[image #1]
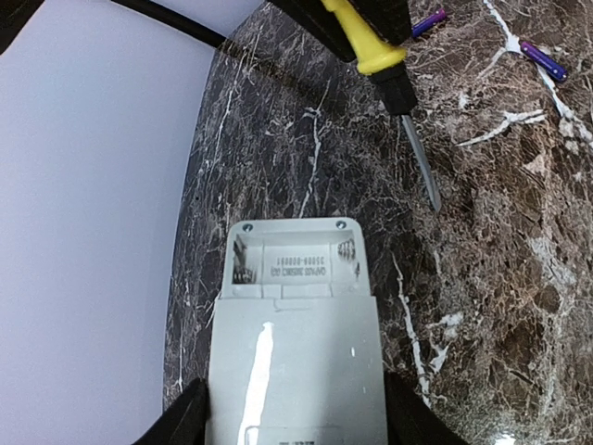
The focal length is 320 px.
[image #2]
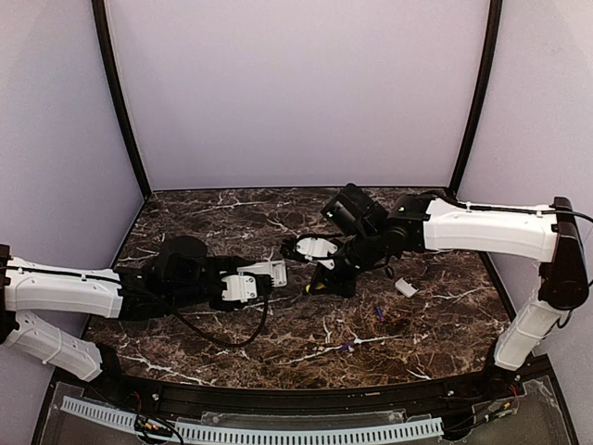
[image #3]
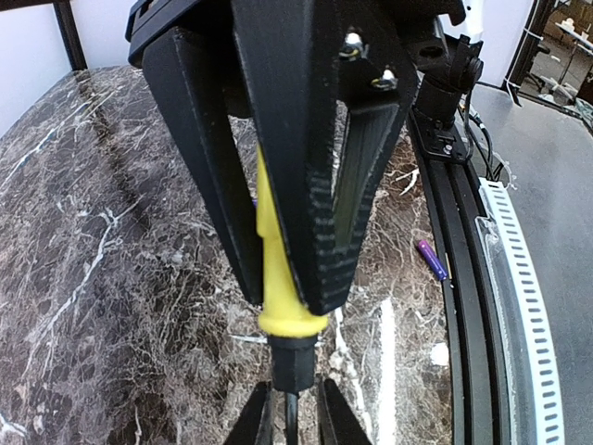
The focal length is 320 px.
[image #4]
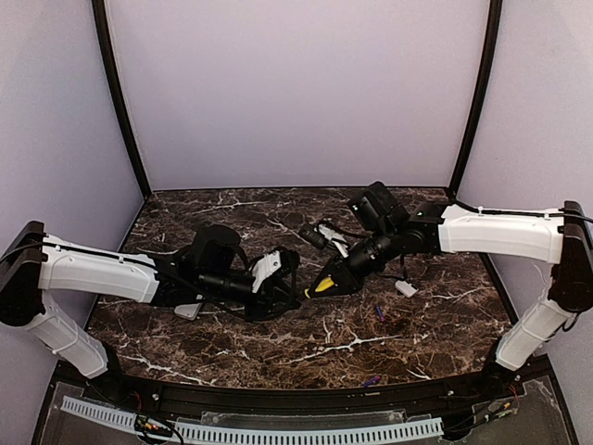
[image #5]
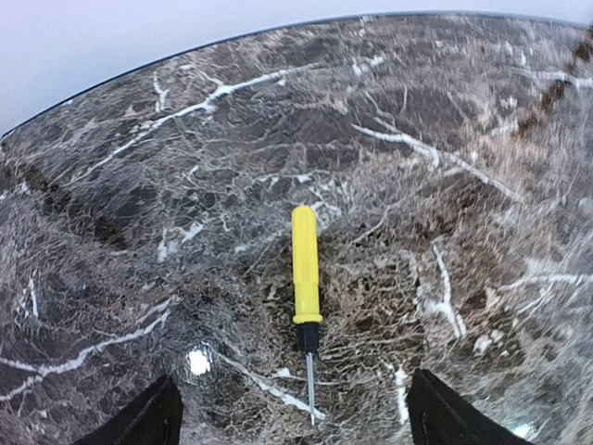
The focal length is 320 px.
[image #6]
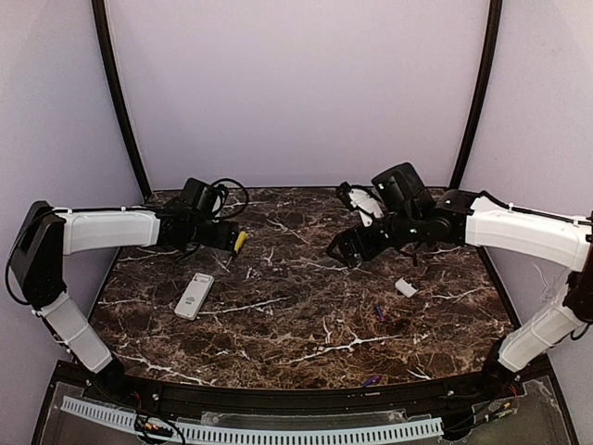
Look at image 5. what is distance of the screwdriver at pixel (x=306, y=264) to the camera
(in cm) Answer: around 20.7 centimetres
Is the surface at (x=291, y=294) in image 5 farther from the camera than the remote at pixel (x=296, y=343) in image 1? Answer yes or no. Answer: yes
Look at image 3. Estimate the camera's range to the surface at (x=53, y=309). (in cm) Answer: around 23.3 centimetres
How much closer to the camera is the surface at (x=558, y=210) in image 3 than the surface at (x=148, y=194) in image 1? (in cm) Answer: 26.6 centimetres
